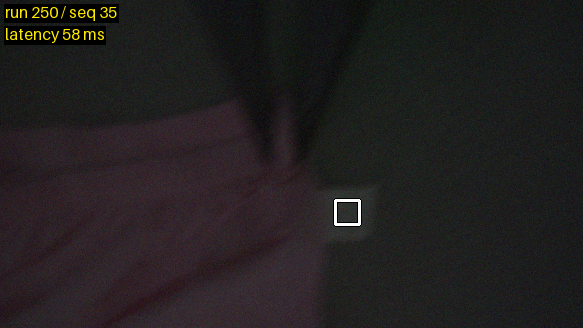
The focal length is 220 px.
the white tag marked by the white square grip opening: 2.2 centimetres
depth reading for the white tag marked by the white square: 10.5 centimetres
